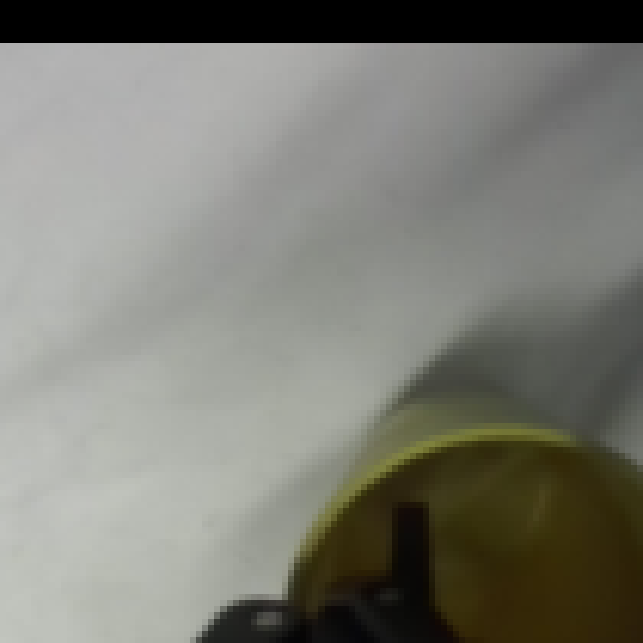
How far is the yellow cup at (x=505, y=572) from where the picture was taken? No need to be exact.
About 18 cm
distance camera the surface at (x=468, y=560)
No need to be exact.
About 19 cm
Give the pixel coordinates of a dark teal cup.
I can't find the dark teal cup in this picture.
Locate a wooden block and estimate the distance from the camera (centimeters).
The camera can't see the wooden block from here.
